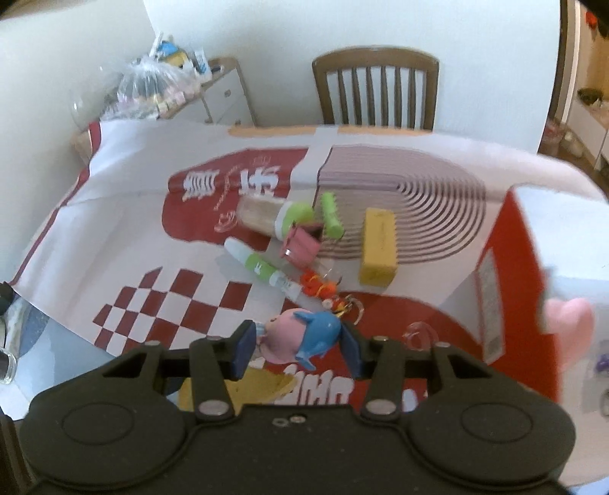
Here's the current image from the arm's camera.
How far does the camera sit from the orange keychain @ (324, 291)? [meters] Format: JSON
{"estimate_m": 0.249}
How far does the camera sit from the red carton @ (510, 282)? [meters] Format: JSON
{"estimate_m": 0.165}
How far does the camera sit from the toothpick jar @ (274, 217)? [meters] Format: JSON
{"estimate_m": 0.293}
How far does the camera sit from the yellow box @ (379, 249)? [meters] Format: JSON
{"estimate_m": 0.247}
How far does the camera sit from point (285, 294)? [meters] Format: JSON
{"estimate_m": 0.263}
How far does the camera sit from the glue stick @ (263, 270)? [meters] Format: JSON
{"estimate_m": 0.277}
